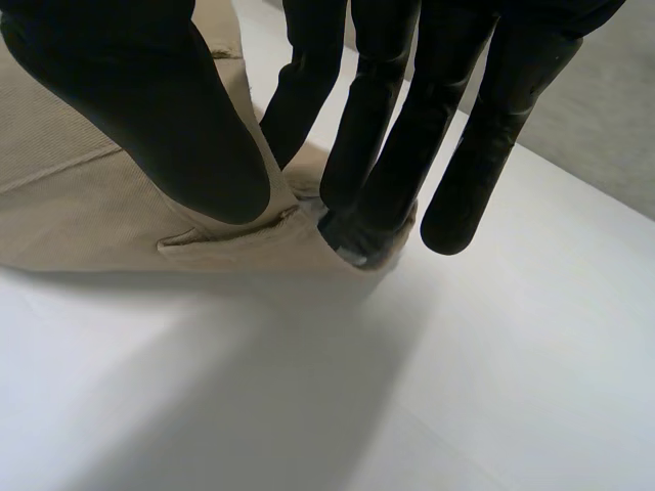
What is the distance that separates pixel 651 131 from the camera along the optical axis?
0.52m

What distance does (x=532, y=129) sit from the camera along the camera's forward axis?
58.5 cm

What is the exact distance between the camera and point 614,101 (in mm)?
524

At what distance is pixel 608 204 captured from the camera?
1.744ft

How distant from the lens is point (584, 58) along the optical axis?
523mm

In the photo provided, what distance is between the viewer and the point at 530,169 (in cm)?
53.1

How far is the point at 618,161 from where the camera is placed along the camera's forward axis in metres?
0.55
